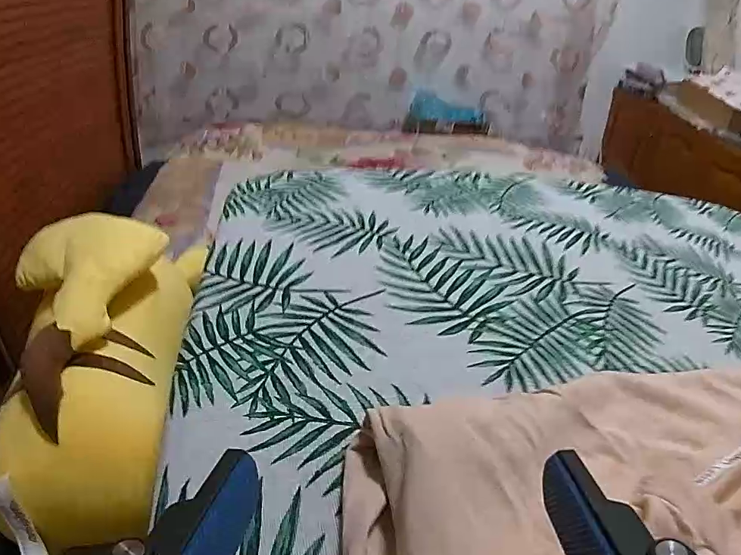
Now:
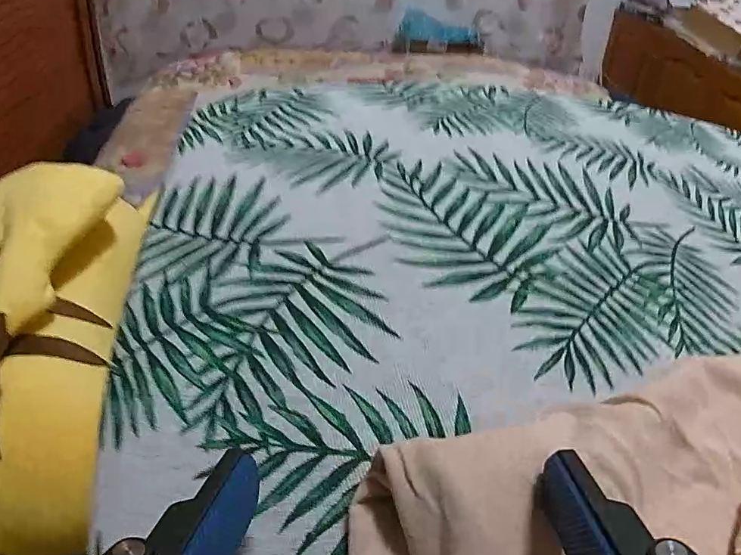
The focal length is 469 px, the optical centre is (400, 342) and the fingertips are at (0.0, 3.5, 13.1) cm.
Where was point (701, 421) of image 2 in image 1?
[607, 414]
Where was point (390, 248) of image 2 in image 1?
[384, 298]
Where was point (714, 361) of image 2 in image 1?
[626, 375]
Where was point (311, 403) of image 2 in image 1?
[324, 393]
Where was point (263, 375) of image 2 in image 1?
[292, 374]
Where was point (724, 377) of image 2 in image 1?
[636, 387]
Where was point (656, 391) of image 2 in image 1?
[570, 392]
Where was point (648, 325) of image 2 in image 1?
[577, 354]
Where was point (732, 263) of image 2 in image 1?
[665, 310]
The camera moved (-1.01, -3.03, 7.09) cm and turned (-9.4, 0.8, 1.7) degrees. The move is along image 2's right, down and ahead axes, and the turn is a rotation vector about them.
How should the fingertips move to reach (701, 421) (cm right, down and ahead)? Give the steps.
Match in image 1: (607, 414)
Lens distortion: too large to triangulate
Depth by eye ≈ 14.2 cm
Right of the camera ≈ 10.8 cm
Down from the camera ≈ 2.9 cm
From the fingertips = (right, down, depth) - fingertips = (10.8, 2.9, 14.2) - (0.0, 3.5, 13.1) = (10.8, -0.6, 1.1) cm
Between the fingers? no
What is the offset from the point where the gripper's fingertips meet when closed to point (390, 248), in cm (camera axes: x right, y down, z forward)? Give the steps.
Match in image 1: (384, 298)
Lens distortion: small
Without the rotation = (384, 298) rotated by (9.4, -0.8, -1.7) degrees = (374, 219)
Disparity in y = 219 - 248 = -29 px
Pixels from centre = 219 - 342 = -123 px
Depth = (focal length · move down - pixels from centre · move ahead) / disparity = (469 · (-3.03) - (-123) · 7.09) / (-29) = (-1421.07 - (-872.07)) / (-29) = -549 / (-29) = 18.9 cm
Right of the camera = (x - centre x) · depth / focal length = (390 - 400) · 18.9 / 469 = -0.4 cm
Down from the camera = (y - centre y) · depth / focal length = (248 - 342) · 18.9 / 469 = -3.8 cm
From the fingertips = (right, down, depth) - fingertips = (-0.4, -3.8, 18.9) - (0.0, 3.5, 13.1) = (-0.4, -7.3, 5.8) cm
Between the fingers? no
